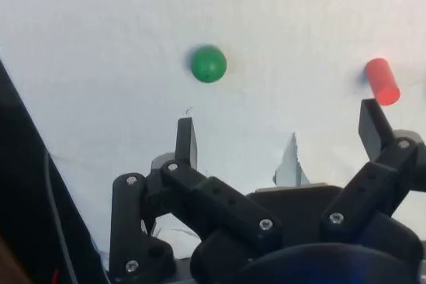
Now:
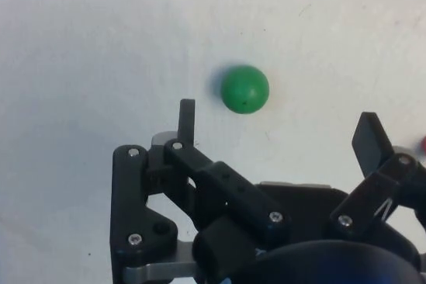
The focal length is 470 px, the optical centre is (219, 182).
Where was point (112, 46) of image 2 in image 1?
[110, 53]
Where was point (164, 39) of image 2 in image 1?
[143, 40]
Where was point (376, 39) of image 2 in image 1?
[298, 4]
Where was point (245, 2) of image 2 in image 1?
[191, 1]
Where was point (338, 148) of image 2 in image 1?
[299, 89]
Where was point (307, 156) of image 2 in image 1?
[276, 99]
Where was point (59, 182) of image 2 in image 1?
[104, 152]
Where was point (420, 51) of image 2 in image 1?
[336, 4]
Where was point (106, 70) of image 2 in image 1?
[111, 69]
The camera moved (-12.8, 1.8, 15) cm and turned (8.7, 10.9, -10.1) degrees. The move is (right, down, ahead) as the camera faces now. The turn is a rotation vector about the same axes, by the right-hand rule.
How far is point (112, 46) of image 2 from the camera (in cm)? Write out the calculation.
Same point in image 1: (110, 53)
Lens distortion: small
With the camera's turn undone = (110, 53) rotated by (-8.7, -10.9, 10.1) degrees = (35, 96)
Parallax in x = 35 - 112 = -77 px
Pixels from centre = 35 - 219 = -184 px
Depth = (focal length * move right - pixels from centre * move ahead) / parallax = (470 * (-12.8) - (-184) * 15) / (-77) = (-6016 - (-2760)) / (-77) = -3256 / (-77) = 42.3 cm
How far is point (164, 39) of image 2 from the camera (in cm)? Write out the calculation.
Same point in image 1: (143, 40)
Lens distortion: small
With the camera's turn undone = (143, 40) rotated by (-8.7, -10.9, 10.1) degrees = (73, 91)
Parallax in x = 73 - 164 = -91 px
Pixels from centre = 73 - 219 = -146 px
Depth = (focal length * move right - pixels from centre * move ahead) / parallax = (470 * (-12.8) - (-146) * 15) / (-91) = (-6016 - (-2190)) / (-91) = -3826 / (-91) = 42.0 cm
